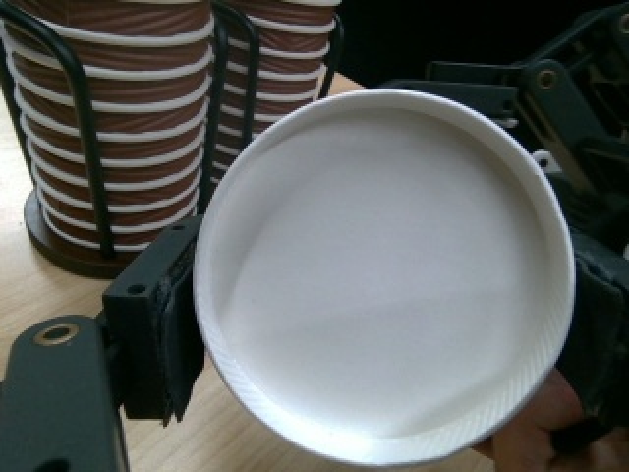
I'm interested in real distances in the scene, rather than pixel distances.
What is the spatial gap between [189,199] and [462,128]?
0.651ft

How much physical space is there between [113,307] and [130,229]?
168 mm

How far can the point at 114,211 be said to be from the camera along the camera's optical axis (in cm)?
21.5

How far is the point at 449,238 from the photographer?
8.3cm

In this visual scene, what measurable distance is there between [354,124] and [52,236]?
8.60 inches

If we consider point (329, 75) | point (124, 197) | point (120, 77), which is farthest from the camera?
point (329, 75)

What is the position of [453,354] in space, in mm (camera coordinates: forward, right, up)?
(81, 27, -23)

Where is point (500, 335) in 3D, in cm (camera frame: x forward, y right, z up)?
(8.0, 3.5, -1.9)

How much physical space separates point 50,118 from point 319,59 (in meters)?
0.159

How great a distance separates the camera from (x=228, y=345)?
0.083m

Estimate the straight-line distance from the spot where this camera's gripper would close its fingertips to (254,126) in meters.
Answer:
0.187

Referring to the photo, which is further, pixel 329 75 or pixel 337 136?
pixel 329 75

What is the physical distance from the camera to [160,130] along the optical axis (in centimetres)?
19.9

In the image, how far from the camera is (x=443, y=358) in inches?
3.19

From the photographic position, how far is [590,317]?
0.079 m

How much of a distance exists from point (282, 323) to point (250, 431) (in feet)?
0.422

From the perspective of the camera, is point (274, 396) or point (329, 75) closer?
point (274, 396)

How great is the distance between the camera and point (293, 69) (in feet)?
0.854

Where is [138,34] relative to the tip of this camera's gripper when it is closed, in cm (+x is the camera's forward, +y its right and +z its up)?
(5.5, -8.1, 8.7)

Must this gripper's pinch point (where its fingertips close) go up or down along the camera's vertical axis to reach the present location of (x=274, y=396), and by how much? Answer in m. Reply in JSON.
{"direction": "down", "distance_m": 0.023}

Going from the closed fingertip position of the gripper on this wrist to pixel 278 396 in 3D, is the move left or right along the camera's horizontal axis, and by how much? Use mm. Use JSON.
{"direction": "left", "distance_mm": 19}

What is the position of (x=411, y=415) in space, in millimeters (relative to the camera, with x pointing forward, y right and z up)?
(79, 18, -34)

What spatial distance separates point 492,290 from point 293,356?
41 millimetres

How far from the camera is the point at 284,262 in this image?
0.276ft

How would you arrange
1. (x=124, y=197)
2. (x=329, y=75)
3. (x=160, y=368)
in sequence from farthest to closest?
1. (x=329, y=75)
2. (x=124, y=197)
3. (x=160, y=368)

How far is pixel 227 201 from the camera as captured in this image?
0.081 m

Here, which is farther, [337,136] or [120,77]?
[120,77]
